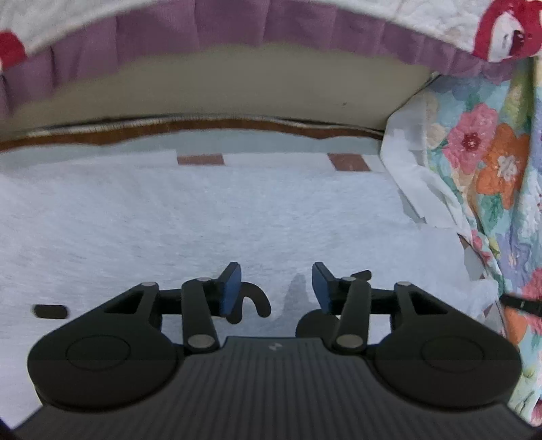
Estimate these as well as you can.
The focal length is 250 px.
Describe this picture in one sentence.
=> A black two-fingered gripper is held over pale fabric with dark brown patches, with a purple ruffled edge at the top and a colorful floral cloth on the right.
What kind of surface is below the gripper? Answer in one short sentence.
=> It is a pale cloth surface with dark brown patches.
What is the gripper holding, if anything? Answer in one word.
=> Nothing
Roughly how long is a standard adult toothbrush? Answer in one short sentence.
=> A standard adult toothbrush is roughly 19 centimeters long.
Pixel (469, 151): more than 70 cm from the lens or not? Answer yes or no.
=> No.
